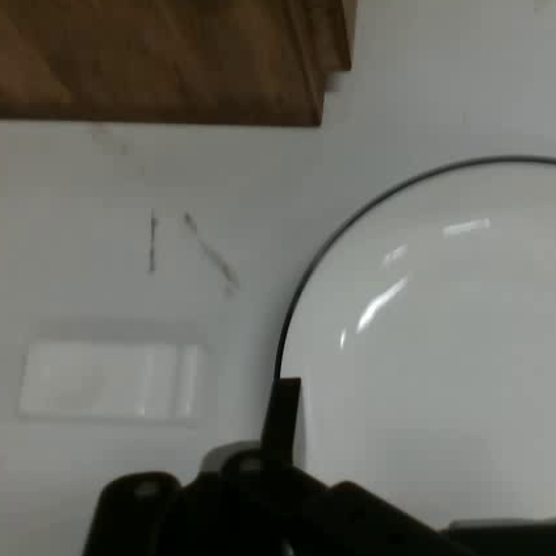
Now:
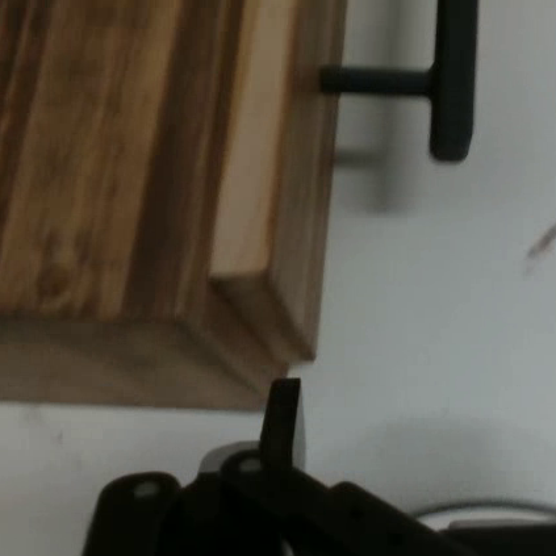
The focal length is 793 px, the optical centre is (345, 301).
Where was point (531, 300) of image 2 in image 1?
[539, 38]
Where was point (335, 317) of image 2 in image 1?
[369, 54]
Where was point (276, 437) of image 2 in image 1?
on the gripper
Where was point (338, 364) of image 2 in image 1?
[371, 91]
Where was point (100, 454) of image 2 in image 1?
[167, 161]
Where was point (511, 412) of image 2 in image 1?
[521, 124]
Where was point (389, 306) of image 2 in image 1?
[416, 45]
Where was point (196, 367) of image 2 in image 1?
[264, 23]
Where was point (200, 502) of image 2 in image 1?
on the gripper
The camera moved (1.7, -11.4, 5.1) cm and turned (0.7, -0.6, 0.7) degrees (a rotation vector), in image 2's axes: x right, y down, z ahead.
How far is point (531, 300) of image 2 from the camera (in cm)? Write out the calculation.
Same point in image 1: (539, 38)
Lens distortion: small
Corrected for the turn = (539, 38) rotated by (-0.7, 0.6, -0.7) degrees = (544, 46)
Parallax in y = 46 - 300 = -254 px
Pixels from centre = 46 - 301 = -255 px
Depth = (focal length * move down - pixels from centre * move ahead) / parallax = (793 * (-11.4) - (-255) * 5.1) / (-254) = (-9040.2 - (-1300.5)) / (-254) = -7739.7 / (-254) = 30.5 cm
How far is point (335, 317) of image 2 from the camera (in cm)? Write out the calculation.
Same point in image 1: (369, 54)
Lens distortion: small
Corrected for the turn = (369, 54) rotated by (-0.7, 0.6, -0.7) degrees = (374, 64)
Parallax in y = 64 - 317 = -253 px
Pixels from centre = 64 - 301 = -237 px
Depth = (focal length * move down - pixels from centre * move ahead) / parallax = (793 * (-11.4) - (-237) * 5.1) / (-253) = (-9040.2 - (-1208.7)) / (-253) = -7831.5 / (-253) = 31.0 cm
